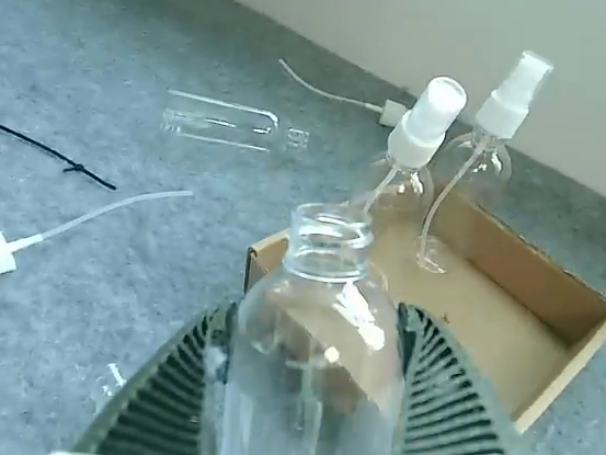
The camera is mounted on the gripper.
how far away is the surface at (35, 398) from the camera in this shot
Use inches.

9.3 in

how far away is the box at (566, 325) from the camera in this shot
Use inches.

11.7 in

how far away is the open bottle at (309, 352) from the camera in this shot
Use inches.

4.1 in

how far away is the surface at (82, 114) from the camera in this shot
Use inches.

15.5 in

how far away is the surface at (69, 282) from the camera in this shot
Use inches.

11.2 in

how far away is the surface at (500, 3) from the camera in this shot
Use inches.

16.3 in

